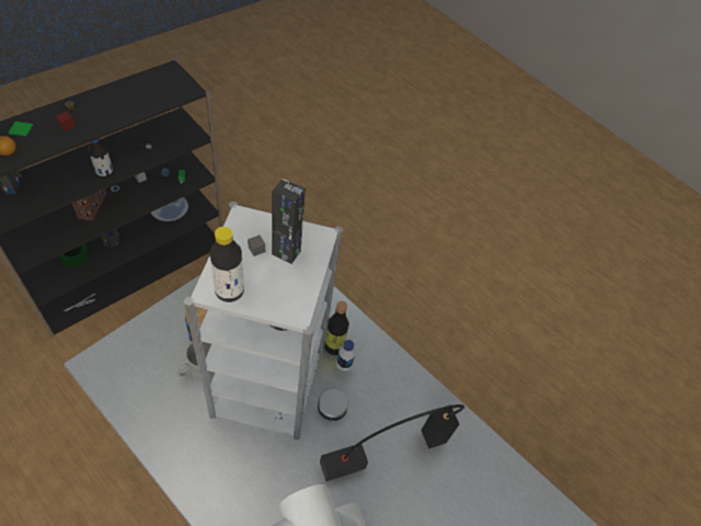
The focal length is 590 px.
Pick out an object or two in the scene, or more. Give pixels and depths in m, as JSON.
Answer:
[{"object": "box", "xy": [287, 220], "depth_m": 1.107}, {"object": "can", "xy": [333, 404], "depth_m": 1.618}, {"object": "bottle", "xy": [346, 355], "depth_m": 1.651}]

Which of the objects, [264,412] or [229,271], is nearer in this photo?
[229,271]

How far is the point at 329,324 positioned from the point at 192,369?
396 mm

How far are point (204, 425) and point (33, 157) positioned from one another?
3.478 feet

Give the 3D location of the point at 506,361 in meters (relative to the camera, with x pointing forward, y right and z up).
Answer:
(2.725, 0.723, -0.454)

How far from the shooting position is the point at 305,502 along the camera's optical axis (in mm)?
1079

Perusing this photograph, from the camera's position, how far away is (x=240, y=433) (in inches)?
62.15

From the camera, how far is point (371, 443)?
63.09 inches

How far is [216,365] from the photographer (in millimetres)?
1365

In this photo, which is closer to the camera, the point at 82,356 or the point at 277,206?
the point at 277,206

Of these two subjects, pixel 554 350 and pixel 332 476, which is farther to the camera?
pixel 554 350

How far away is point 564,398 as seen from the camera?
264.5 cm

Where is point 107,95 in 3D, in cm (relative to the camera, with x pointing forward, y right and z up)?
(212.2, -87.5, 60.2)

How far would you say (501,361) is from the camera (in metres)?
2.72

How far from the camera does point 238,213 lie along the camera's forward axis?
4.183 ft

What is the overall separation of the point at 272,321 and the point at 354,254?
1.88 meters

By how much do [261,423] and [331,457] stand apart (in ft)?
0.71

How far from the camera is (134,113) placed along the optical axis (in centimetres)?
208.3
